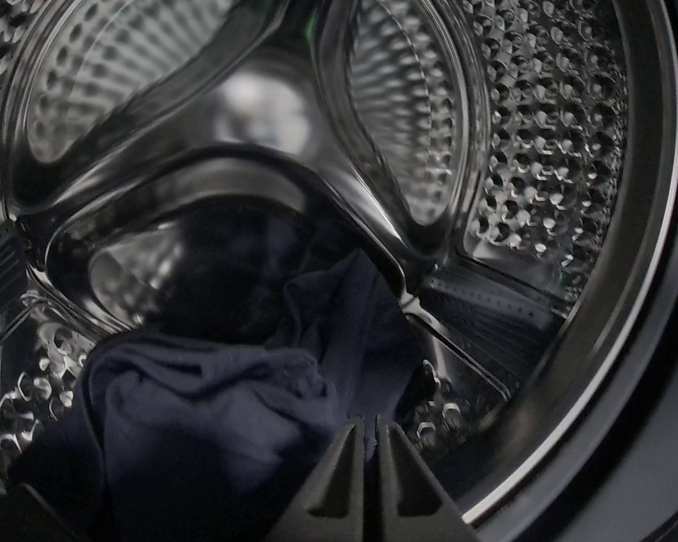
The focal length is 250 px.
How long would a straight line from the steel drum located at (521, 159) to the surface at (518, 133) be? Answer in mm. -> 30 millimeters
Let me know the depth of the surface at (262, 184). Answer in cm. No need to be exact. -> 20 centimeters
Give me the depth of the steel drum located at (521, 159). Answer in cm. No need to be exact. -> 22 centimeters
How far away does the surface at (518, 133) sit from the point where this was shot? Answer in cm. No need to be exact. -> 22 centimeters
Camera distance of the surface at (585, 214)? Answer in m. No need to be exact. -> 0.16 meters
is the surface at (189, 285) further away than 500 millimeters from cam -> No
